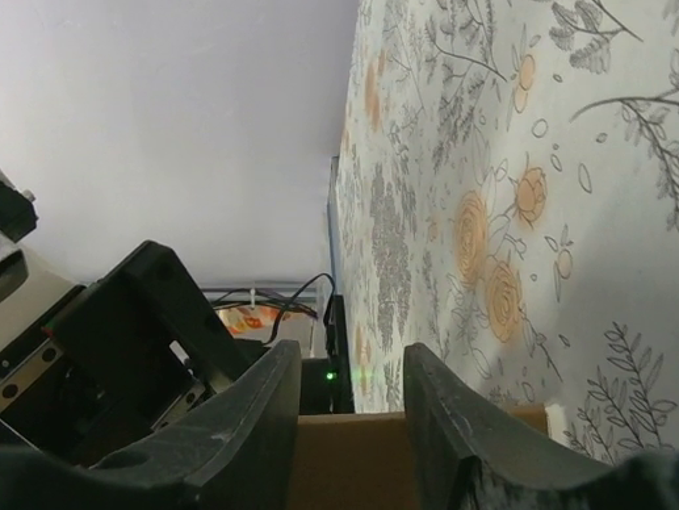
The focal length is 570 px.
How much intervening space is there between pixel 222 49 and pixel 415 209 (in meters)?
0.40

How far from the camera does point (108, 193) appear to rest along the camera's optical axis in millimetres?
773

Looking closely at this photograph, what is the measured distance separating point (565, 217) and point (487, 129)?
0.07 m

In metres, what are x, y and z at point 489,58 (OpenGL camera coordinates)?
(0.055, 0.071, -0.208)

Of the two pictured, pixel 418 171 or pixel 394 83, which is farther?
pixel 394 83

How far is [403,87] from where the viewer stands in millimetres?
342

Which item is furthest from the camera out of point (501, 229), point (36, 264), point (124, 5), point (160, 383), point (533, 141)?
point (124, 5)

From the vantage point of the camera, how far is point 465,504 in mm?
66

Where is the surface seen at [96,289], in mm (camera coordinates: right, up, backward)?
(-105, -15, -248)

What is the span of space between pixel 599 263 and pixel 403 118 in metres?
0.22

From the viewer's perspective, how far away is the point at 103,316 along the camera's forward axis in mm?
252

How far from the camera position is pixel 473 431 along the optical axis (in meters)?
0.08

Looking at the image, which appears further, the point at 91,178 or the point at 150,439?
the point at 91,178

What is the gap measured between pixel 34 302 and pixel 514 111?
8.08 inches

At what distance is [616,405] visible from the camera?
12.6 cm

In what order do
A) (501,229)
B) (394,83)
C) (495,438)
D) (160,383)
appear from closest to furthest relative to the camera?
(495,438) → (501,229) → (160,383) → (394,83)

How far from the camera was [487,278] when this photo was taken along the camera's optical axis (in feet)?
0.68

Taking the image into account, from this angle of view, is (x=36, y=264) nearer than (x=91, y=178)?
Yes

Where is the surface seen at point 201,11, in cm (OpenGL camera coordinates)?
(-13.9, 24.6, -58.5)

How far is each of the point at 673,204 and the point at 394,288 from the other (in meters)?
0.26

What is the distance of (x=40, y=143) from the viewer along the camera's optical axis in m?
0.70

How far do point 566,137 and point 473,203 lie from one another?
7.2cm

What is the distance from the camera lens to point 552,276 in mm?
158
